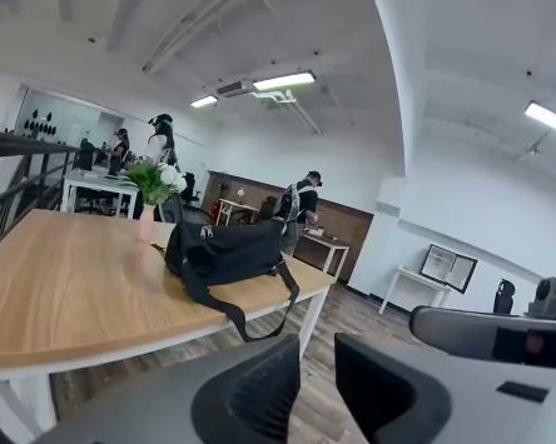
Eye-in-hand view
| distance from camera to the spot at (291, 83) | 102.0 in |
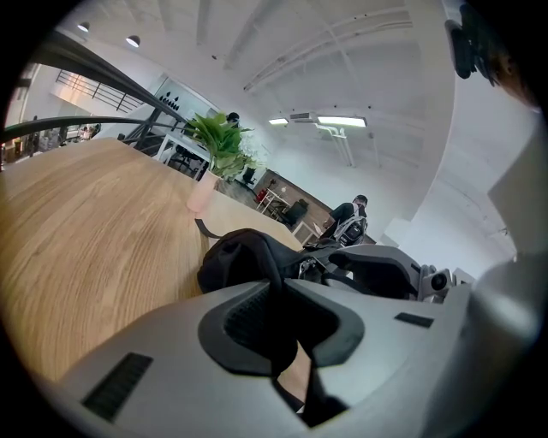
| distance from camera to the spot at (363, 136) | 90.3 in |
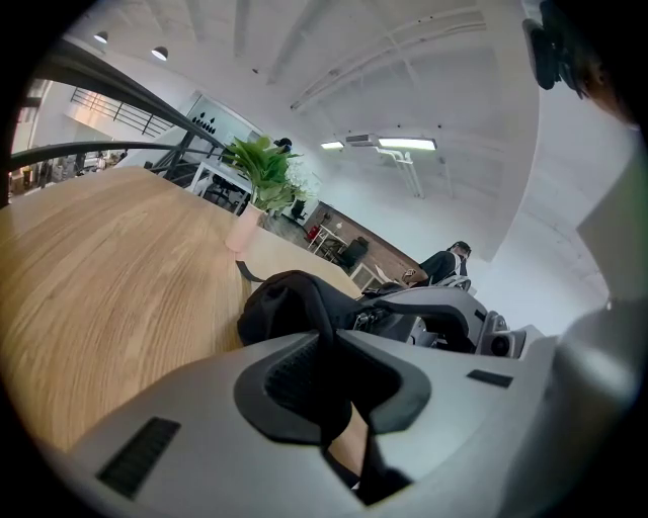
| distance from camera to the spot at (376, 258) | 134.4 in |
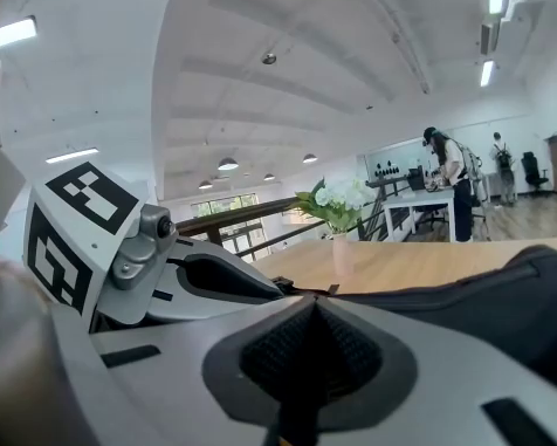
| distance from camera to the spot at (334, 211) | 17.6 in |
